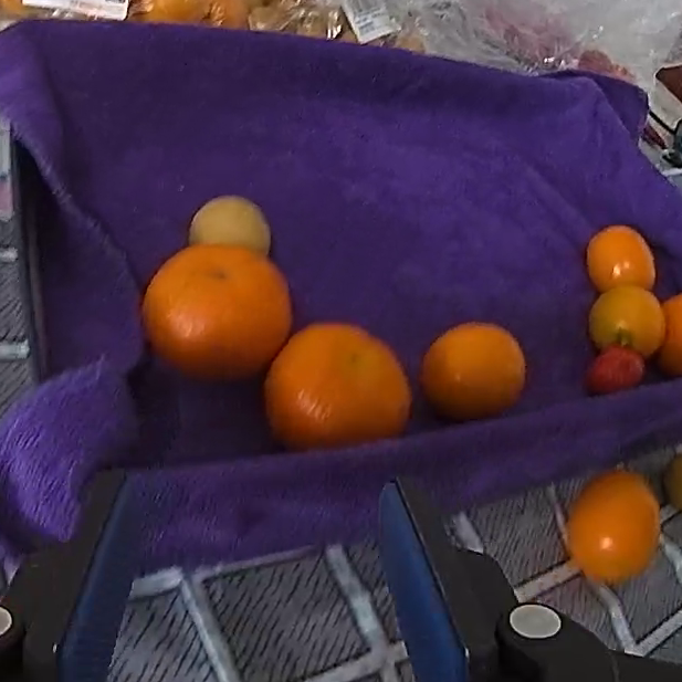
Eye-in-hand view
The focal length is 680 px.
the oval orange fruit at pixel (218, 317)_width: 0.042 m
measured depth of the oval orange fruit at pixel (218, 317): 0.181 m
Euclidean the purple towel at pixel (427, 193)–the red strawberry at pixel (617, 368): 0.115 m
distance from camera to the purple towel: 0.294 m
